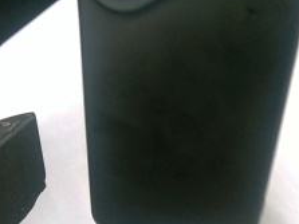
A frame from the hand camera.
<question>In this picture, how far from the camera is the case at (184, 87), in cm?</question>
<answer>Around 10.4 cm</answer>
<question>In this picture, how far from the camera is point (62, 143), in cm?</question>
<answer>Around 25.0 cm</answer>
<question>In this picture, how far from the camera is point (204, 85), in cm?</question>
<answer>Around 10.3 cm</answer>
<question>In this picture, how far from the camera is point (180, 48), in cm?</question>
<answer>Around 10.0 cm</answer>
